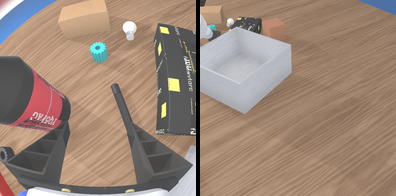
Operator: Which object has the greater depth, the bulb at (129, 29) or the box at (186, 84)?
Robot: The bulb
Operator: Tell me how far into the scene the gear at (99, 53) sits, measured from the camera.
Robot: 151mm
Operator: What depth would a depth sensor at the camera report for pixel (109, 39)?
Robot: 180mm
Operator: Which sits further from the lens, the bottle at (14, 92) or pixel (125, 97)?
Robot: Pixel (125, 97)
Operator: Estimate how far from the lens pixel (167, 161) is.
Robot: 70mm
